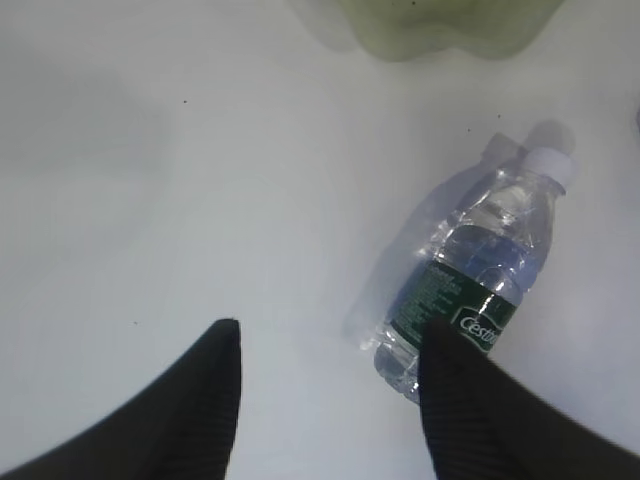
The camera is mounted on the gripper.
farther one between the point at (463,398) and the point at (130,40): the point at (130,40)
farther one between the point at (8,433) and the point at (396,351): the point at (8,433)
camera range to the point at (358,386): 14 in
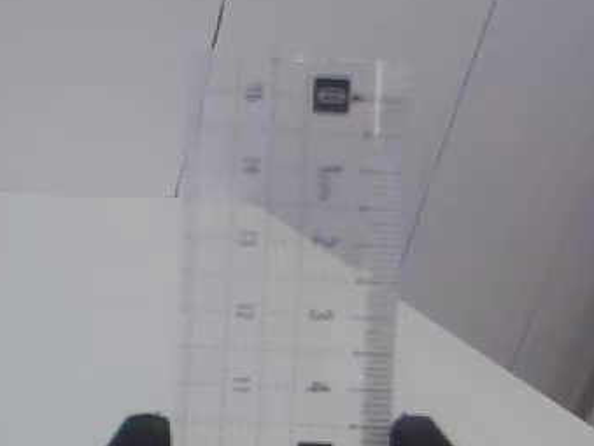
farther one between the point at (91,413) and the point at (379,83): the point at (91,413)
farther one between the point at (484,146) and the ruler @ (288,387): the point at (484,146)
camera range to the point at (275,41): 36 in
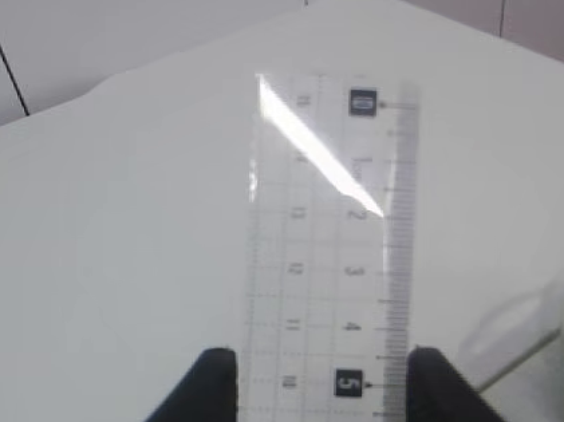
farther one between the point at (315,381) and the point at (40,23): the point at (40,23)
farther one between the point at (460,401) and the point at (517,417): the point at (517,417)
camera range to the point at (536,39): 49 in
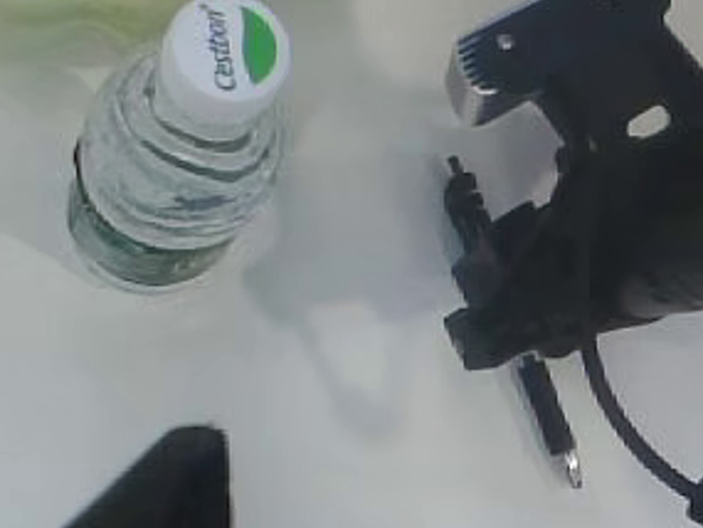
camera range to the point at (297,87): 20 in
